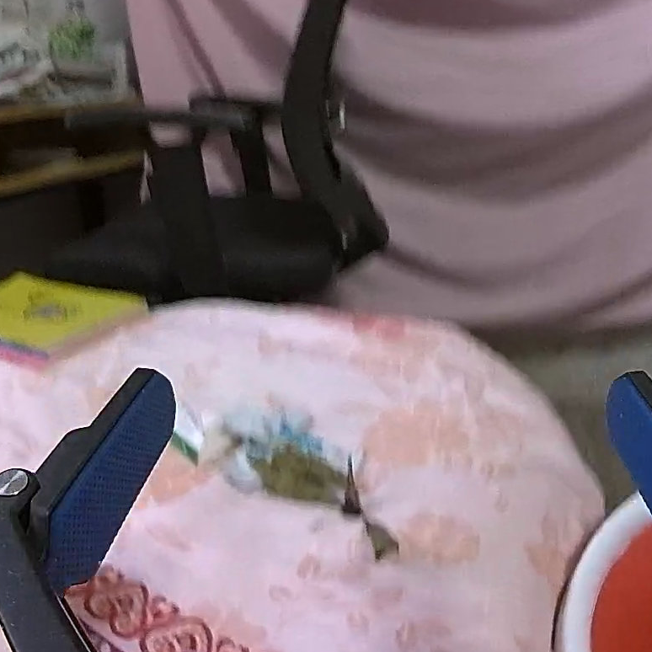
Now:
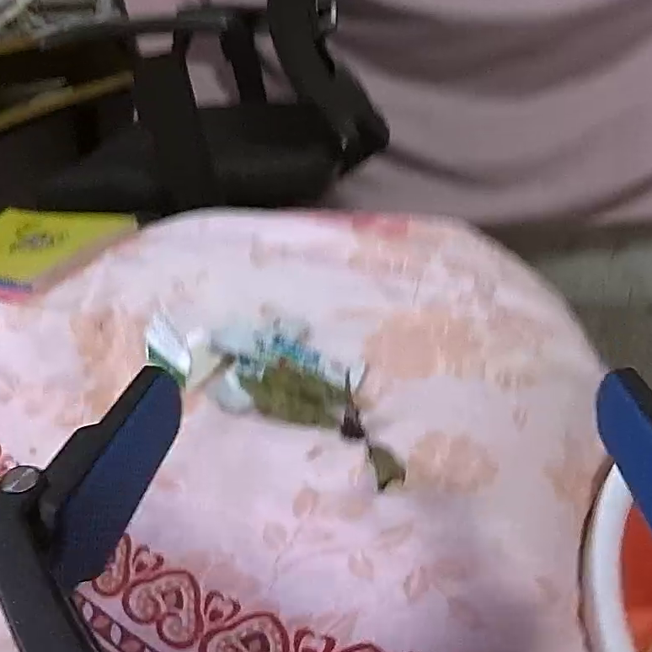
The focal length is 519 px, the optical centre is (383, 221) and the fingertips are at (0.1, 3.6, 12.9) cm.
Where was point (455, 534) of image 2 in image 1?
[441, 597]
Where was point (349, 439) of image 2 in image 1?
[348, 515]
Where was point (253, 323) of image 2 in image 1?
[261, 410]
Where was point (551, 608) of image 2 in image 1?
out of view
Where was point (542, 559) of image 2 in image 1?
[520, 622]
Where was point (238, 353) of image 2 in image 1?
[248, 436]
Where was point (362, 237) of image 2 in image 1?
[363, 337]
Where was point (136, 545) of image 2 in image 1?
[153, 595]
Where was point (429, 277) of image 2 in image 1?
[423, 377]
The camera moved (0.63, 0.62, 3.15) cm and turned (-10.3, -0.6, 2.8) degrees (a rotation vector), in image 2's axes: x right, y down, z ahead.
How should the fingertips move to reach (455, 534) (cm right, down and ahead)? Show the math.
Match in image 1: (441, 597)
Lens distortion: too large to triangulate
Depth by eye ≈ 15.7 cm
Right of the camera ≈ 2.5 cm
Down from the camera ≈ 11.0 cm
Offset = (right, down, depth) - fingertips = (2.5, 11.0, 15.7) - (0.1, 3.6, 12.9) = (2.4, 7.4, 2.8) cm
Is that point where the fingertips would close? no
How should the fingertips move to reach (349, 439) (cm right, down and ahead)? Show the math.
Match in image 1: (348, 515)
Lens distortion: too large to triangulate
Depth by eye ≈ 20.4 cm
Right of the camera ≈ -1.4 cm
Down from the camera ≈ 9.1 cm
Offset = (right, down, depth) - fingertips = (-1.4, 9.1, 20.4) - (0.1, 3.6, 12.9) = (-1.5, 5.5, 7.5) cm
Is that point where the fingertips would close? no
